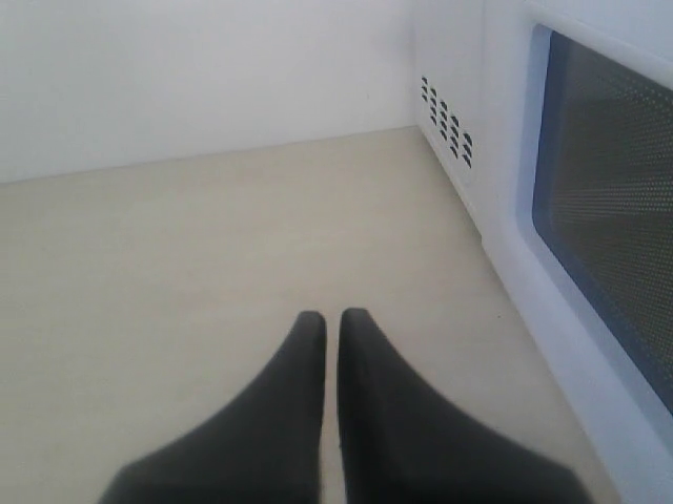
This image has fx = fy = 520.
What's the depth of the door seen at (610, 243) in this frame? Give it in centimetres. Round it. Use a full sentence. The range from the camera to the door seen at (610, 243) is 25 centimeters.
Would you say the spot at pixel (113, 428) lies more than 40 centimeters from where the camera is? No
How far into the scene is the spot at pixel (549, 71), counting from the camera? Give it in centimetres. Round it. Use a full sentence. The range from the camera to the spot at pixel (549, 71) is 29 centimeters.
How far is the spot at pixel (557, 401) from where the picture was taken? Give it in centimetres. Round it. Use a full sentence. The range from the camera to the spot at pixel (557, 401) is 30 centimeters.
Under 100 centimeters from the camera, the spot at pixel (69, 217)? Yes
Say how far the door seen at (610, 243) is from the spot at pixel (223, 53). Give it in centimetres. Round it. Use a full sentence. A string stretched from the door seen at (610, 243) to the spot at pixel (223, 53) would measure 45 centimeters.
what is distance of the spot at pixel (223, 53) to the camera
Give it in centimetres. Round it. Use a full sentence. The depth of the spot at pixel (223, 53) is 56 centimeters.
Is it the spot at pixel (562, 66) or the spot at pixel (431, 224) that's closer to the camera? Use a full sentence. Comparing the spot at pixel (562, 66) and the spot at pixel (431, 224), the smaller distance from the camera belongs to the spot at pixel (562, 66).
